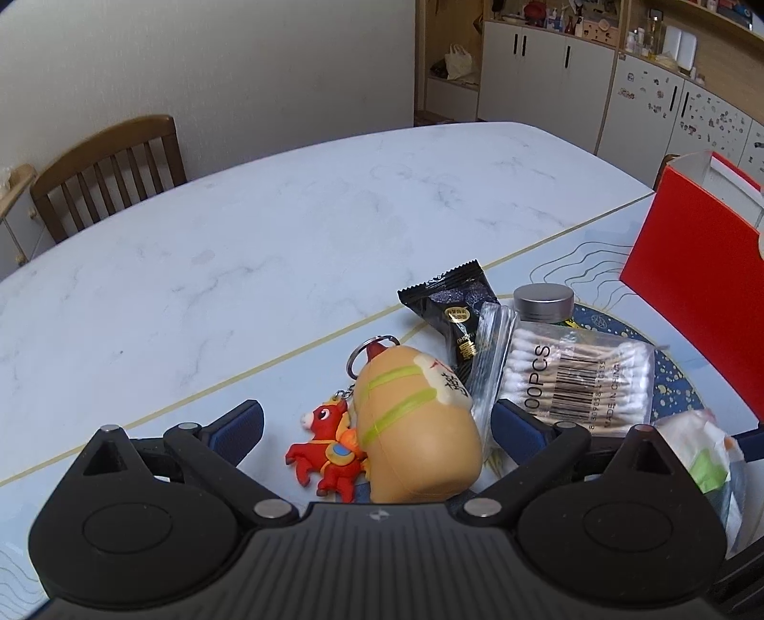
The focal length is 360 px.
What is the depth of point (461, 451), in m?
0.125
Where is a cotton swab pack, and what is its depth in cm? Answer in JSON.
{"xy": [573, 382], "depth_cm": 14.4}
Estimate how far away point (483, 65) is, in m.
2.017
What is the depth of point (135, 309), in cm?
23.7
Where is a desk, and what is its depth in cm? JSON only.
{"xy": [268, 248], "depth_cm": 28.1}
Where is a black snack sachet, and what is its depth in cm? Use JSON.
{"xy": [454, 305], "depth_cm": 18.7}
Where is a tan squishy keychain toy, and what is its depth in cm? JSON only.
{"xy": [416, 429], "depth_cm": 12.8}
